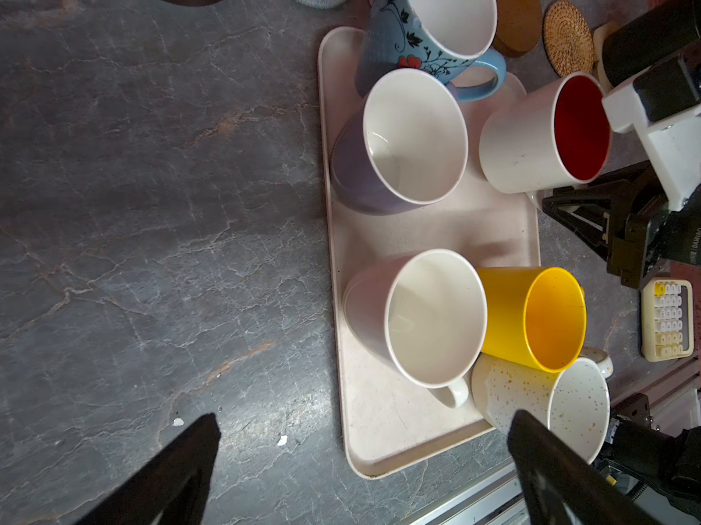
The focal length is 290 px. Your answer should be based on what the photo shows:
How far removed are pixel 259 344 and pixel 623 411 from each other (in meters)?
0.540

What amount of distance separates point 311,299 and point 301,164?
112mm

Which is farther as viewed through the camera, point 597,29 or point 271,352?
point 597,29

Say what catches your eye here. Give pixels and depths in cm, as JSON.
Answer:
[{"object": "cream calculator", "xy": [667, 318], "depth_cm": 45.5}]

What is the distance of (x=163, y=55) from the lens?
0.733 feet

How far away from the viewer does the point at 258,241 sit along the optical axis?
0.806 feet

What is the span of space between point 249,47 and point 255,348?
23.1cm

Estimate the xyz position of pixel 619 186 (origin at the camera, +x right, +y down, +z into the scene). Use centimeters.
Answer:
(22.4, -5.9, 23.5)

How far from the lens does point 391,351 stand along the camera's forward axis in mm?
169

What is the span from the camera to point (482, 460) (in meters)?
0.331

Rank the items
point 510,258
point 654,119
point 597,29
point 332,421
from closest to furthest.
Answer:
point 654,119 < point 332,421 < point 510,258 < point 597,29

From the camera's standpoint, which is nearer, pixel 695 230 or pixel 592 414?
pixel 695 230

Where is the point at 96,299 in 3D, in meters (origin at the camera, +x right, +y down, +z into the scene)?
(-0.170, 0.023, 0.206)

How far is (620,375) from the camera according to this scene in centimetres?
44.1

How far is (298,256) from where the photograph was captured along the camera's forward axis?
0.258m

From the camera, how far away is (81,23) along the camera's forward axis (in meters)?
0.206

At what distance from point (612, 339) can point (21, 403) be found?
2.148 feet

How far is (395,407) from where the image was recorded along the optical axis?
0.286 metres
